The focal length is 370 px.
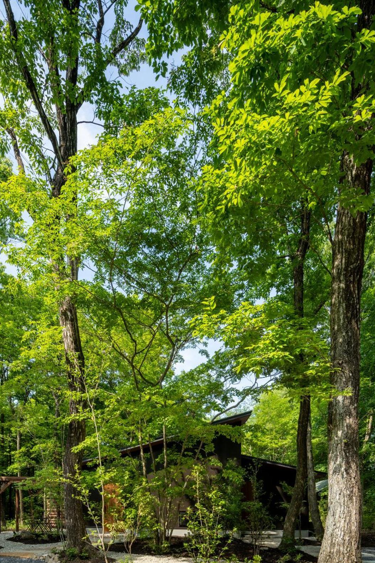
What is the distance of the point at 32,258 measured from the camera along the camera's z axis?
6.58 m

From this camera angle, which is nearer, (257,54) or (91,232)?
(257,54)

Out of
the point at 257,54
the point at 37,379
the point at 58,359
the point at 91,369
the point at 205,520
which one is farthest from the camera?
the point at 37,379

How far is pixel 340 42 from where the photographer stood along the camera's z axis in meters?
3.70

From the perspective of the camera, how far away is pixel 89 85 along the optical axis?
7223 mm

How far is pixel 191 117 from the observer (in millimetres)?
7893

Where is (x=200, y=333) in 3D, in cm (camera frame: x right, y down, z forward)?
(17, 73, 525)

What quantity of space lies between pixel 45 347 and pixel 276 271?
5.41 m

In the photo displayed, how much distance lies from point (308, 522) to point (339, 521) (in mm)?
12948

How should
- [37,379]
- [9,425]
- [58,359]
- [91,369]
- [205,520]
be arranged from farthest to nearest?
[9,425], [37,379], [58,359], [91,369], [205,520]

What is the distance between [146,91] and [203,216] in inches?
124

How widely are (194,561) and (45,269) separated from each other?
5223mm

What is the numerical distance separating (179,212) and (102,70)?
3120 millimetres

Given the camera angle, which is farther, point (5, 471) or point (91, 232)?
point (5, 471)

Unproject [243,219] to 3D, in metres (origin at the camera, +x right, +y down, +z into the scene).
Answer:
(0.80, -0.89, 5.45)

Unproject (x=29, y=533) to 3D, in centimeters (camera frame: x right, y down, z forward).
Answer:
(-545, 864, 1242)

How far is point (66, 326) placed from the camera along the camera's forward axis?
779cm

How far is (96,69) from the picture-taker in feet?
23.3

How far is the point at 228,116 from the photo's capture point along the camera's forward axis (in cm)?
471

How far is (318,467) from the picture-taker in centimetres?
2146

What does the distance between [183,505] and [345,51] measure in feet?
44.0

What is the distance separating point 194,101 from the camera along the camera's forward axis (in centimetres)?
795

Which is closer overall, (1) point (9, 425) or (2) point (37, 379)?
(2) point (37, 379)
